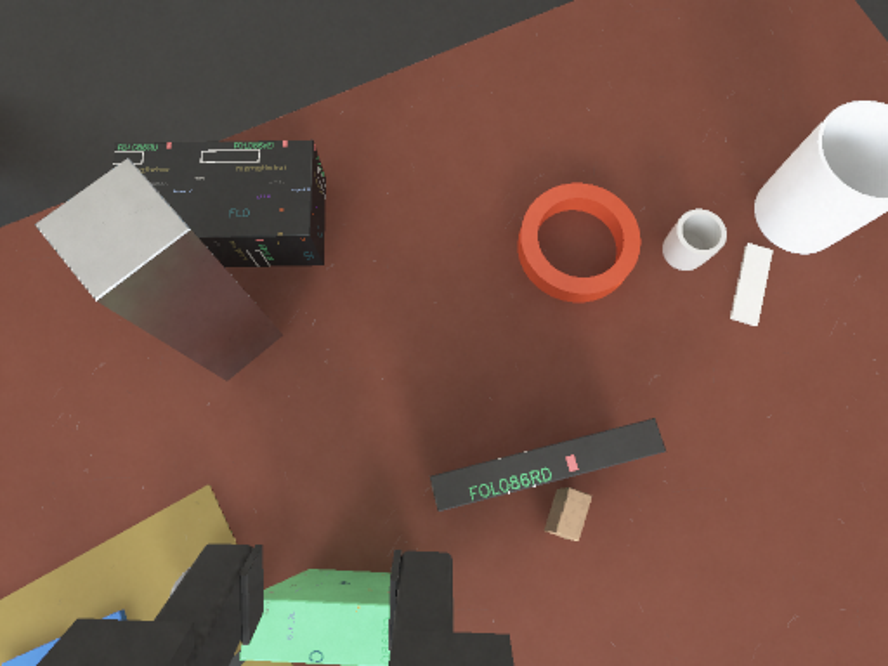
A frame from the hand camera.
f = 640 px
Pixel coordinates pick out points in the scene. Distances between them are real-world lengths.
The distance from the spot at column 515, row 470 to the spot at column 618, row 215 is 0.26m.
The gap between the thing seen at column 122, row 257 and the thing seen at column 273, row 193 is 0.02m.
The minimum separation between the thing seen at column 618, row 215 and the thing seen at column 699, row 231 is 0.03m.
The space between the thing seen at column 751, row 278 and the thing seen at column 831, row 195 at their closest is 0.01m.
